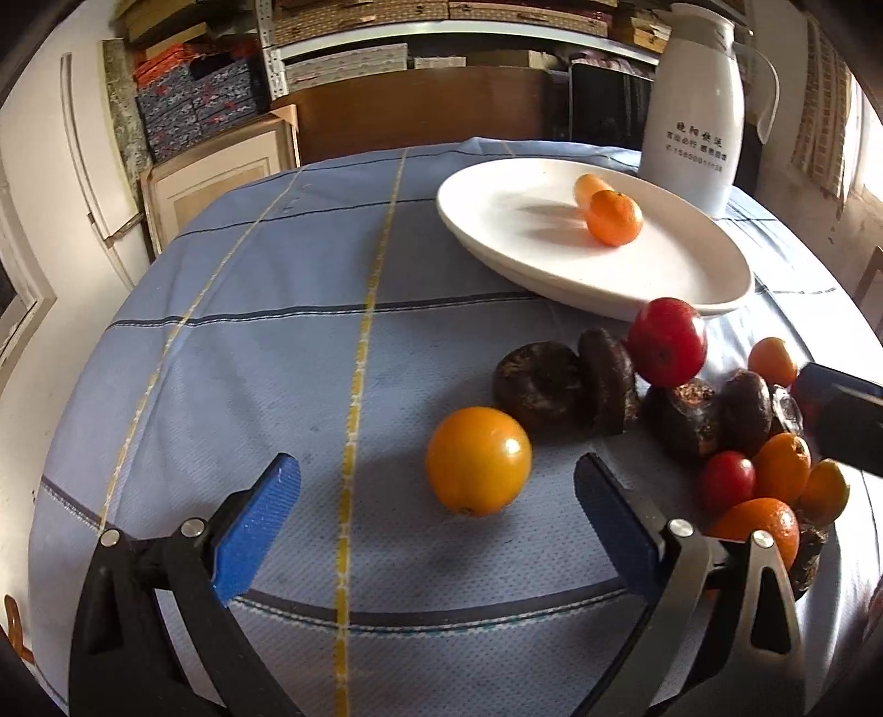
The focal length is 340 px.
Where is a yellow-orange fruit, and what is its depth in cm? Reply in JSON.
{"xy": [478, 460], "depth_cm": 10.2}
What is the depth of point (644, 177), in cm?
33.9
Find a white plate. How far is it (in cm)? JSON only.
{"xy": [690, 270], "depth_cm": 20.8}
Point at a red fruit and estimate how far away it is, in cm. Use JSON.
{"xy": [668, 342], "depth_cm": 11.3}
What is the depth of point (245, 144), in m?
0.775
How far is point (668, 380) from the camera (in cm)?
11.8
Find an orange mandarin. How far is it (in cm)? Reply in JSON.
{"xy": [614, 218], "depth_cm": 19.8}
